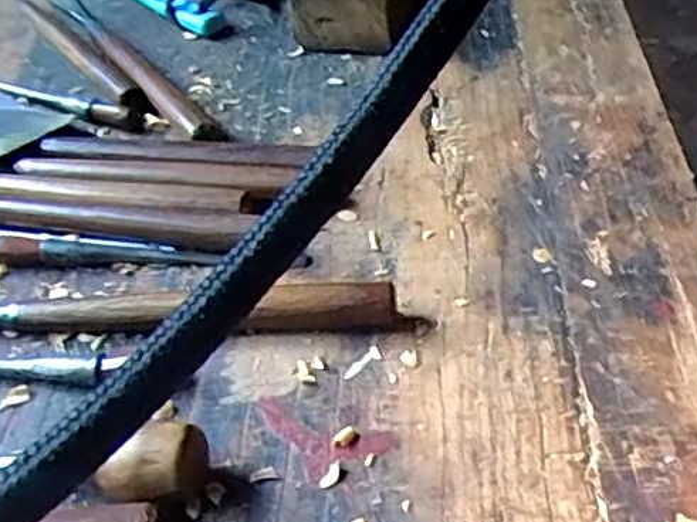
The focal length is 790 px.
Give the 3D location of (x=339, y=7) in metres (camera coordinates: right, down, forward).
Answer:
(-0.005, -0.155, 0.484)

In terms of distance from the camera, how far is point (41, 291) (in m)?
0.369

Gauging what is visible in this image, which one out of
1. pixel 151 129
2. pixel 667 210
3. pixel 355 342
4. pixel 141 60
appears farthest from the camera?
pixel 141 60

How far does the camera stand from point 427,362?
12.47 inches

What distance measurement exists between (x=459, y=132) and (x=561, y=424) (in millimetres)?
191

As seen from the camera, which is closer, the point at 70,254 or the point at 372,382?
the point at 372,382

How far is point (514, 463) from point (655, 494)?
47mm

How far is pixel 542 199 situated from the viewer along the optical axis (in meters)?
0.385

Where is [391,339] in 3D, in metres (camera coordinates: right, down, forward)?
(0.018, 0.033, 0.327)

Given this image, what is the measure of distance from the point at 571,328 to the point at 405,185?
0.118 meters

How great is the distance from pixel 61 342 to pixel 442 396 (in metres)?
0.167

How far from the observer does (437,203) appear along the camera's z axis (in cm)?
38.8

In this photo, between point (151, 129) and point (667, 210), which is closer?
point (667, 210)

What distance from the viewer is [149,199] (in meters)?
0.386

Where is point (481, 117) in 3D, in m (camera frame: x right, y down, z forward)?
(0.074, -0.079, 0.437)

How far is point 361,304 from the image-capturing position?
0.320m

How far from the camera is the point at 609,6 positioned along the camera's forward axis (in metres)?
0.522

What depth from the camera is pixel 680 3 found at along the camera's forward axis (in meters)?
1.453

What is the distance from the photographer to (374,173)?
406 mm

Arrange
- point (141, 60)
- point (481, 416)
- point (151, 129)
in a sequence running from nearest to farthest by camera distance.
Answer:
point (481, 416) → point (151, 129) → point (141, 60)

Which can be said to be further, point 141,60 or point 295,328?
point 141,60

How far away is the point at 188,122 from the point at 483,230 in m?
0.175

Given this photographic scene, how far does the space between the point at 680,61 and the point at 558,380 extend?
1203 mm
